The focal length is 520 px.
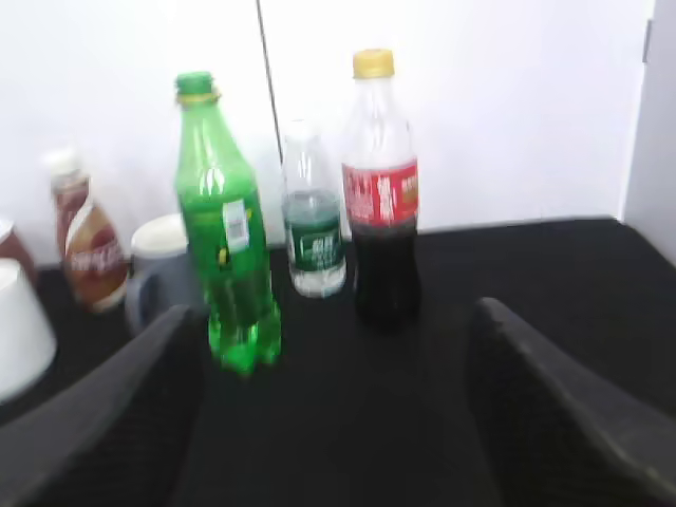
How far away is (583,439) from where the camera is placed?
0.07 m

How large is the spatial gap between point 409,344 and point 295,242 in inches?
5.67

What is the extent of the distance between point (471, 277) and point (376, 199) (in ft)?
0.55

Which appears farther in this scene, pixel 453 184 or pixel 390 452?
pixel 453 184

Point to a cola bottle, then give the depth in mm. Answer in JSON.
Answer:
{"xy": [383, 200], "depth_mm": 397}

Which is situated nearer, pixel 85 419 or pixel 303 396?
pixel 85 419

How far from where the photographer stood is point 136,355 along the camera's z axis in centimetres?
9.2

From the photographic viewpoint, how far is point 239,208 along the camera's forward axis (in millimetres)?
366

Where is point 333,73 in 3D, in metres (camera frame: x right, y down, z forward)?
(-0.007, -0.168, 0.541)

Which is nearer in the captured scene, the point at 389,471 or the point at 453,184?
the point at 389,471

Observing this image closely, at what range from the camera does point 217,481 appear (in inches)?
12.64

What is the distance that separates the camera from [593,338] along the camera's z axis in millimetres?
418

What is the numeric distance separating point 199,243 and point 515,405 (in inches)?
12.27

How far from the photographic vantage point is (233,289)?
38.8cm

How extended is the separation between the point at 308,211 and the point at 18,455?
1.370 ft

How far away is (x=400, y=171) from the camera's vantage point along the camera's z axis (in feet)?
1.28

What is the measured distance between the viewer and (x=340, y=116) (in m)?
0.56

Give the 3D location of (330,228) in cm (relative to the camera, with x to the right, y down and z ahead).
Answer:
(-1.0, -0.5, 48.6)
